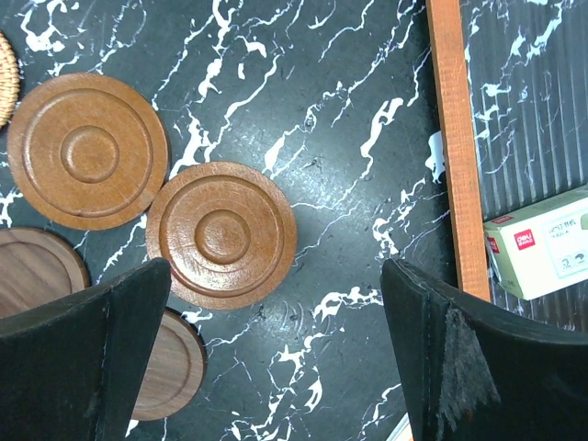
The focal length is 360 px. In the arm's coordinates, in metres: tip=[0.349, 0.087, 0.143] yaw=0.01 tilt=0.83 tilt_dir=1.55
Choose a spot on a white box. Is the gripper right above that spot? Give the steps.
White box: at (536, 243)
Going straight down, the gripper lands at: (272, 239)
Offset right in the picture ~ 0.183 m
Offset up in the picture ~ -0.001 m
Picture right, in the arm's axes = (cos(yaw), sin(yaw)) = (cos(0.01), sin(0.01)) = (1.000, 0.010)
Picture up, in the arm's axes = (-sin(yaw), cos(yaw)) = (-0.010, 1.000)
Move = offset right * picture right + offset up * picture up = 0.183 * (1.000, 0.010) + (-0.001) * (-0.010, 1.000) = (0.183, 0.001) m
Goal = tip + move = (0.349, 0.087) + (0.183, 0.001) = (0.532, 0.088) m
Length of the move = sqrt(0.183**2 + 0.001**2) = 0.183 m
Lined up (within 0.02 m)? 0.183 >= 0.02, so no
